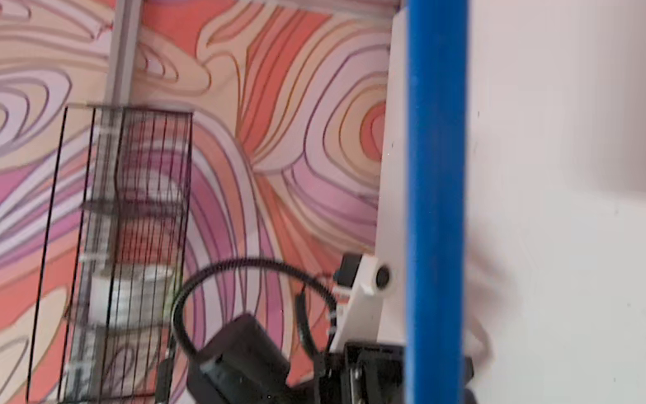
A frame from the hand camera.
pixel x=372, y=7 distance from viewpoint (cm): 85
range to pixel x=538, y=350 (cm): 39
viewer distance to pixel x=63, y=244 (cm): 83
